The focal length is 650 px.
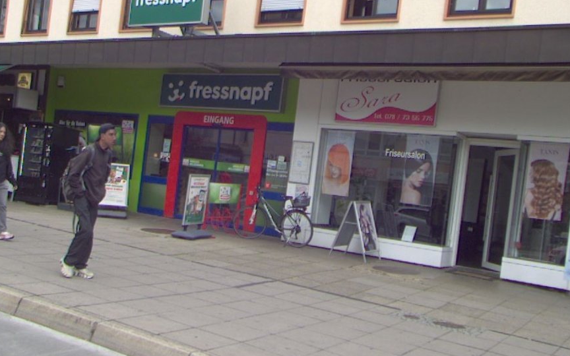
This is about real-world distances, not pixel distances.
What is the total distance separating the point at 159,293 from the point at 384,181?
32.5 feet

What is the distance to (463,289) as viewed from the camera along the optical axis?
31.8 feet

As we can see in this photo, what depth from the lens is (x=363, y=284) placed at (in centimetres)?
913

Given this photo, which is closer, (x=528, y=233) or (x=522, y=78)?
(x=522, y=78)

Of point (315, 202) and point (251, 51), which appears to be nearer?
point (251, 51)

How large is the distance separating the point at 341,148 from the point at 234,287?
5.53m

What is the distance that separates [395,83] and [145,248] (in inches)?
211

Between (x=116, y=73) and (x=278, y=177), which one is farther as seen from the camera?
(x=116, y=73)

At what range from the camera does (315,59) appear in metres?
11.0

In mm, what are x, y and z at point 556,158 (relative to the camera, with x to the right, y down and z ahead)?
(4383, -292, 10828)

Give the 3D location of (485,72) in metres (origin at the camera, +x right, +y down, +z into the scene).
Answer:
(3.01, -1.51, 10.03)

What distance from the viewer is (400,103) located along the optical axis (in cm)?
1204

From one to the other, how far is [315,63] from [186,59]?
2621 millimetres

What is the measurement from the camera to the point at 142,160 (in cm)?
1577

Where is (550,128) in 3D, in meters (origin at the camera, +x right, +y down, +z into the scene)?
(4.27, -0.77, 10.80)

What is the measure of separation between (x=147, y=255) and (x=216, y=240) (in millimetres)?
2644

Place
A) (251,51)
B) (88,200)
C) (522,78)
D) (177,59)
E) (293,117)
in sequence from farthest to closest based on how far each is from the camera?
(293,117)
(177,59)
(251,51)
(522,78)
(88,200)

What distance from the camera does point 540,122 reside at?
1089cm

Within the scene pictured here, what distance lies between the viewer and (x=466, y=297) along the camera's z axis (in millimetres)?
9128

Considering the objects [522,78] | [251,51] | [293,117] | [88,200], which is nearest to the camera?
[88,200]

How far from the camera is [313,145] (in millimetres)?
12987

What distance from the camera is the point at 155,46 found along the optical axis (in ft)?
42.3

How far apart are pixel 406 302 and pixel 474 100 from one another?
179 inches
